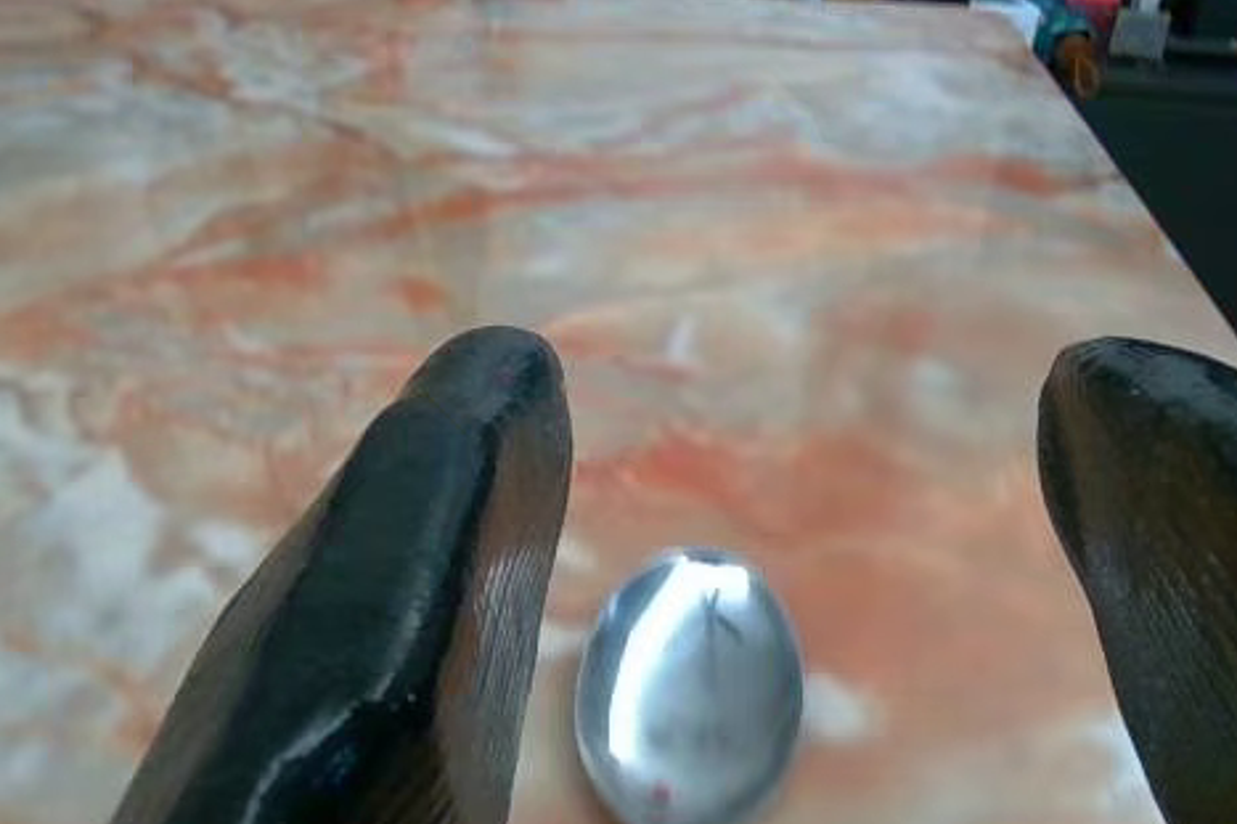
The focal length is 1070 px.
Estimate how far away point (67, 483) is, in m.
0.244
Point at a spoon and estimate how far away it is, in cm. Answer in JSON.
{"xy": [690, 684], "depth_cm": 18.6}
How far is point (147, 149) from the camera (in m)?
0.451
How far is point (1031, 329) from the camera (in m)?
0.320
